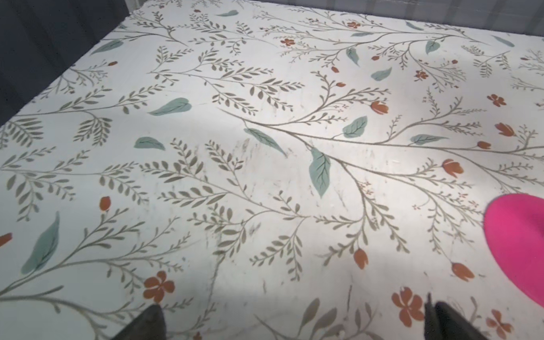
the spot at pixel (145, 40) distance from viewpoint	0.29 m
point-to-point distance the spot at pixel (324, 144)–the spot at pixel (177, 324)	0.14 m
nearer to lens (the spot at pixel (377, 84) / the spot at pixel (373, 161))	The spot at pixel (373, 161)
estimated 3D distance, the spot at pixel (373, 161) to the spot at pixel (165, 188)	0.14 m
lens-to-spot at pixel (324, 144) distance	0.20 m
extra camera distance the spot at pixel (105, 238) compared to the spot at pixel (177, 324)	0.03 m
depth at the spot at pixel (165, 188)	0.18 m
